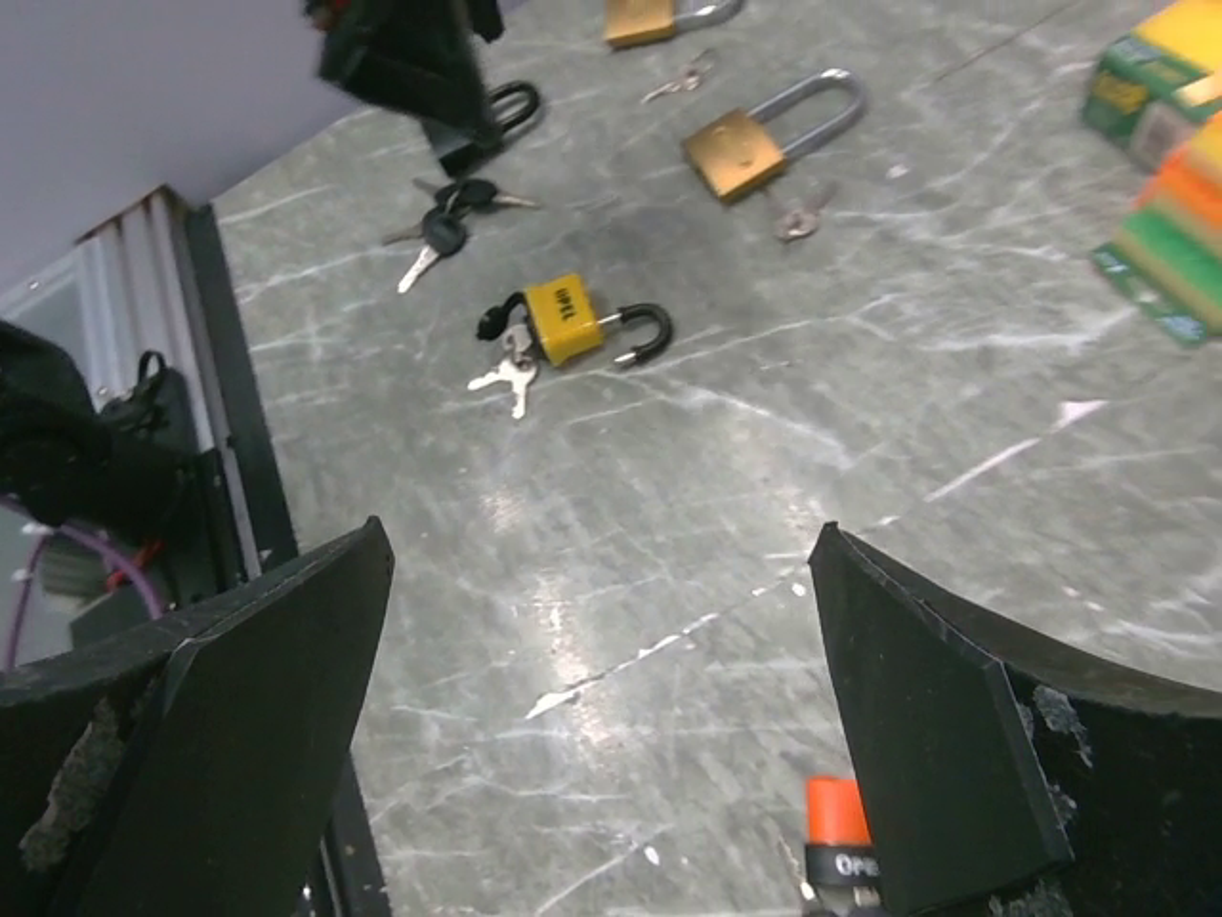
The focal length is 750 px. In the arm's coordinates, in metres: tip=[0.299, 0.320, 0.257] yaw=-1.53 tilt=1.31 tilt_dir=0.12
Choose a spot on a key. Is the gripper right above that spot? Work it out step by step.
Key: pixel (443, 230)
Going straight down, the gripper lands at: (757, 693)
Gap right in the picture ≈ -0.192 m
Gap up in the picture ≈ 0.311 m
Picture right, in the arm's axes = (cos(yaw), sin(yaw)) = (cos(-1.53), sin(-1.53)) = (0.041, -0.999)
Picture up, in the arm's axes = (-sin(yaw), cos(yaw)) = (0.999, 0.041)
Move = gap right × picture right + gap up × picture up = -0.192 × (0.041, -0.999) + 0.311 × (0.999, 0.041) = (0.303, 0.205) m
Target = tip + move = (0.299, 0.320) + (0.303, 0.205) = (0.602, 0.525) m
Length of the move = √(0.303² + 0.205²) = 0.366 m
Lined up (within 0.02 m)? 0.366 ≥ 0.02, so no
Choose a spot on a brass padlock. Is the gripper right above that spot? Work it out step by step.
Brass padlock: pixel (736, 153)
Going straight down, the gripper lands at: (757, 693)
Gap right in the picture ≈ 0.012 m (measured in the arm's xy plane; from this camera angle, the point appears left of the landing spot)
Gap up in the picture ≈ 0.319 m
Picture right, in the arm's axes = (cos(yaw), sin(yaw)) = (cos(-1.53), sin(-1.53)) = (0.041, -0.999)
Picture up, in the arm's axes = (-sin(yaw), cos(yaw)) = (0.999, 0.041)
Move = gap right × picture right + gap up × picture up = 0.012 × (0.041, -0.999) + 0.319 × (0.999, 0.041) = (0.319, 0.001) m
Target = tip + move = (0.299, 0.320) + (0.319, 0.001) = (0.618, 0.321) m
Length of the move = √(0.319² + 0.001²) = 0.319 m
Lined up (within 0.02 m)? 0.319 ≥ 0.02, so no
